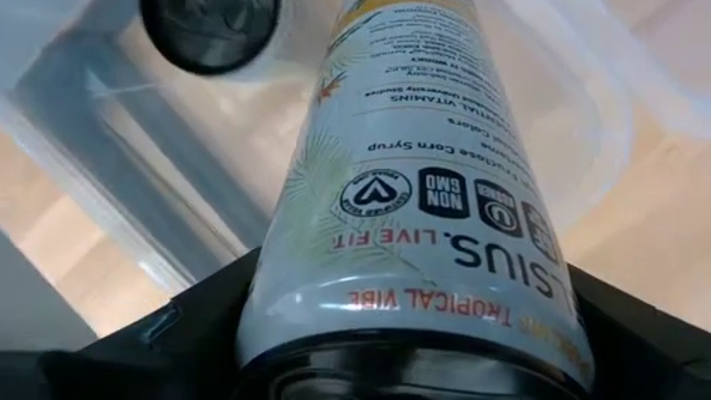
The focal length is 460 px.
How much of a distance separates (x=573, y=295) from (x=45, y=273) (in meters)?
0.448

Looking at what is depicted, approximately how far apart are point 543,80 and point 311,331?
0.292 meters

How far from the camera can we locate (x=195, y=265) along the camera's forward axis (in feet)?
1.220

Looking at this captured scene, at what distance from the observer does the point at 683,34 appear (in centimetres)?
29.9

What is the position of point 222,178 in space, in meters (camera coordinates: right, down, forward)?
(-0.105, -0.017, 0.355)

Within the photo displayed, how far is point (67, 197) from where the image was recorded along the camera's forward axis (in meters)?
0.378

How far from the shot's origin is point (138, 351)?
0.059 metres

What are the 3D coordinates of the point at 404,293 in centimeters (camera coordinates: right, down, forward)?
(0.8, 1.6, 7.8)

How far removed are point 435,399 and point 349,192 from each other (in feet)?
0.148

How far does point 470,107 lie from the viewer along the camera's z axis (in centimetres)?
12.1

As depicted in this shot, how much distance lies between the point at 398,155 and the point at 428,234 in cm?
2.6

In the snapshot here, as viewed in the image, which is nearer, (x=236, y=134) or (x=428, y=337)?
(x=428, y=337)

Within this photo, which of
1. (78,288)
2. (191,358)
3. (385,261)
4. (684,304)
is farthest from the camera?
(78,288)

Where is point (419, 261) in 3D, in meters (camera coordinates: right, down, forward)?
(0.011, 0.011, 0.082)

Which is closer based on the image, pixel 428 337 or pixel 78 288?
pixel 428 337

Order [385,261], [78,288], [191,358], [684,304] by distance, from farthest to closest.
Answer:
[78,288], [684,304], [385,261], [191,358]

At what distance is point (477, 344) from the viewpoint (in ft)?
0.241

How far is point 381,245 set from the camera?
0.281 feet

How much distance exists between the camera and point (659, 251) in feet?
1.072

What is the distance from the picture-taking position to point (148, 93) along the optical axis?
34.9cm

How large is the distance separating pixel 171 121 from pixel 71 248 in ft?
0.494

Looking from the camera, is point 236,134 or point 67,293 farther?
point 67,293

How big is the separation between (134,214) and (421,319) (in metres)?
0.348
